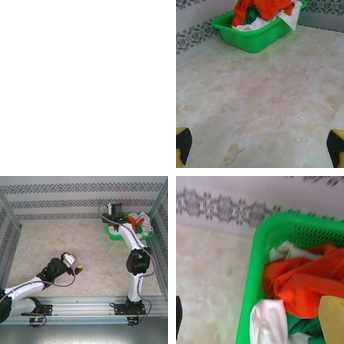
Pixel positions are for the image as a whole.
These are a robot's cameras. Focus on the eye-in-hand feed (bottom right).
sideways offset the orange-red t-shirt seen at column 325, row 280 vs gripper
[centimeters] right by 8.1
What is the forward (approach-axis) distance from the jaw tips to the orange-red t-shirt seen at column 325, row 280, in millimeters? 88
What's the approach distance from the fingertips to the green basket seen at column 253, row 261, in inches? 5.9
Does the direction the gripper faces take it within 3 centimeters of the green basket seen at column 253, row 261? no
